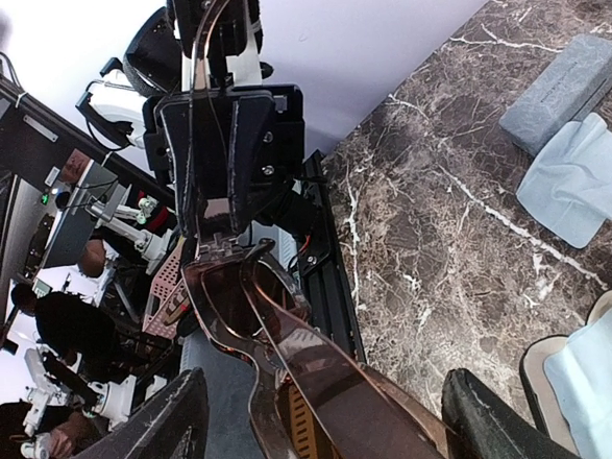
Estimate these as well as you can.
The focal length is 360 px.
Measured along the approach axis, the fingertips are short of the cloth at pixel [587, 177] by eighteen centimetres.
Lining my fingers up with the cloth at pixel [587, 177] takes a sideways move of twenty-three centimetres to the right.
